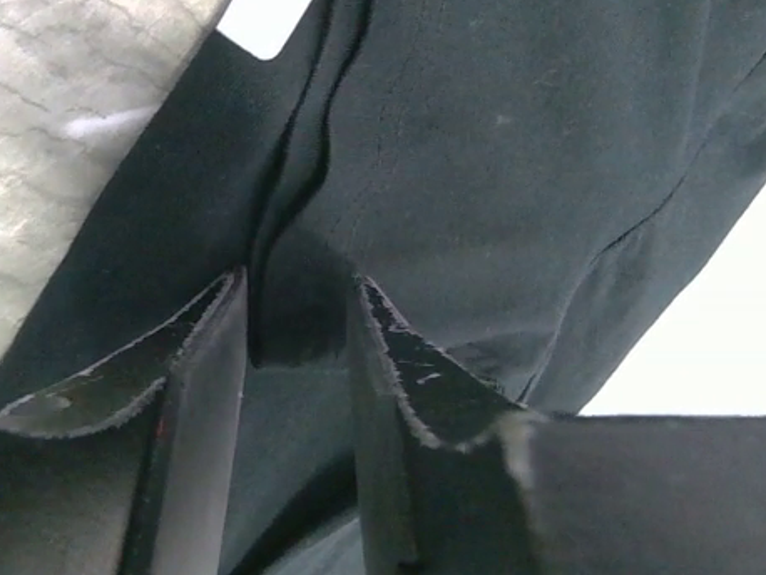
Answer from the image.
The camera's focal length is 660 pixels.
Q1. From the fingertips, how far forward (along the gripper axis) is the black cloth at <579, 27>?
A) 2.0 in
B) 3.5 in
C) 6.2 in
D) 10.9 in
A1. A) 2.0 in

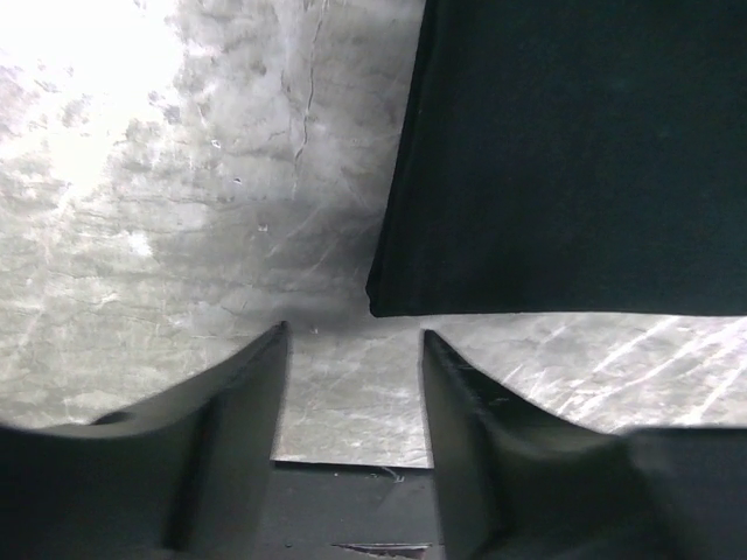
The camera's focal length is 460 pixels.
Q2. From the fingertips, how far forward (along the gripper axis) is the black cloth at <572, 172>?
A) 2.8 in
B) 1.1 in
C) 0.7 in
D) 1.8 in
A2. B) 1.1 in

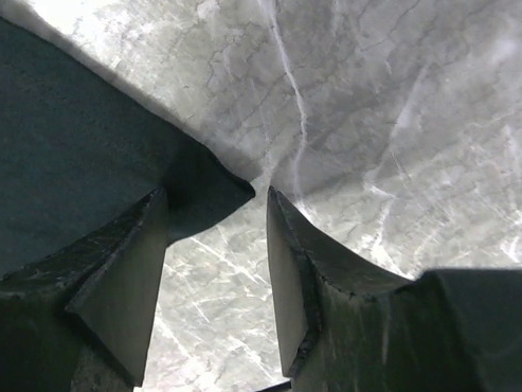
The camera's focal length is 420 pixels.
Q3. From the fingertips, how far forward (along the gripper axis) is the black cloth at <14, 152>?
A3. 0.5 in

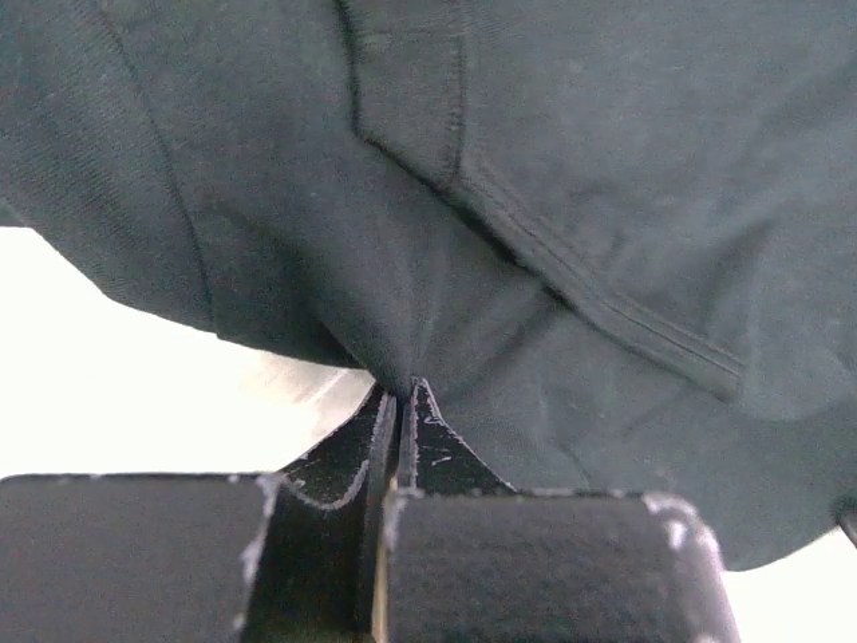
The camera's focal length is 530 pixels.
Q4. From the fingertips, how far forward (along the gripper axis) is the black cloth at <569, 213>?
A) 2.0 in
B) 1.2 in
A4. A) 2.0 in

